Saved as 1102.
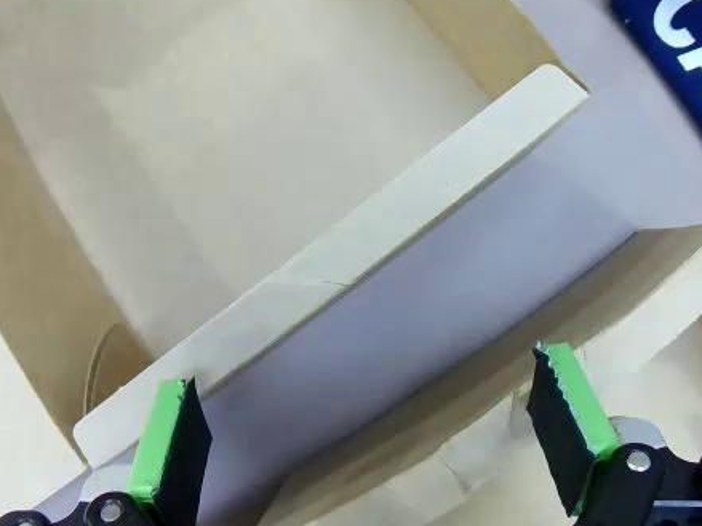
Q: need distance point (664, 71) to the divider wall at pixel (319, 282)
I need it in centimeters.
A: 19.0
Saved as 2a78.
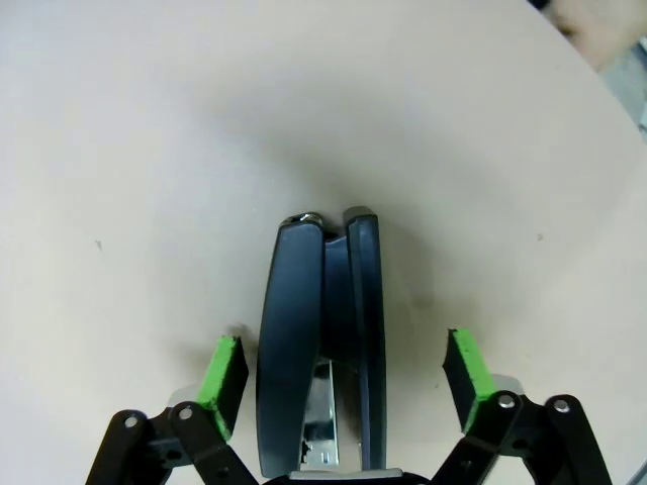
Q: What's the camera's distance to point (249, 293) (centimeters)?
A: 14.7
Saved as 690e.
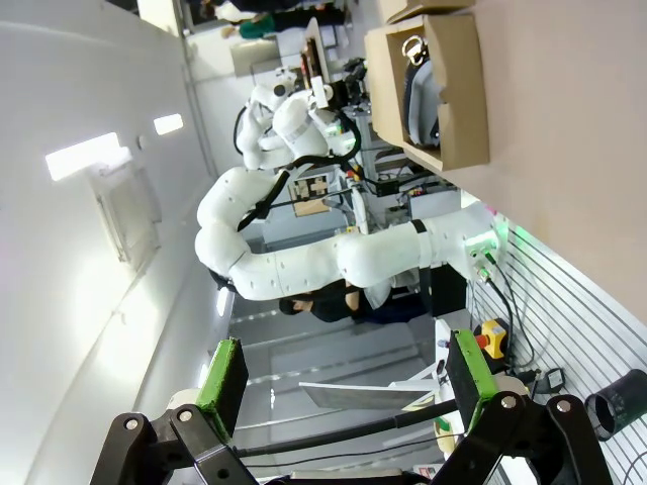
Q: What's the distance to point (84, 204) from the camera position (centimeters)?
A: 224.6
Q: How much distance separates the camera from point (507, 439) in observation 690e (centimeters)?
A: 7.8
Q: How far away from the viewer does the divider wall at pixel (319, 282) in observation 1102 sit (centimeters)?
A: 15.4
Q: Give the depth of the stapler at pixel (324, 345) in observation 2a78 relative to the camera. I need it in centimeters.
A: 12.9
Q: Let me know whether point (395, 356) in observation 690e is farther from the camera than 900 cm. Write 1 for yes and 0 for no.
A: 0
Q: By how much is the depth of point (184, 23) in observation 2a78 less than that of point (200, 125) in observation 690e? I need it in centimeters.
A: 518.7
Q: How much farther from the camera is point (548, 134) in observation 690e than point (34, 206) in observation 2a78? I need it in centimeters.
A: 24.1
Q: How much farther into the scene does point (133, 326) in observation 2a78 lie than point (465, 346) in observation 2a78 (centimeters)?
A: 2.6
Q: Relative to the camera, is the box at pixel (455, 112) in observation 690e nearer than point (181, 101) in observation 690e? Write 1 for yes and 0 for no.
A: 1
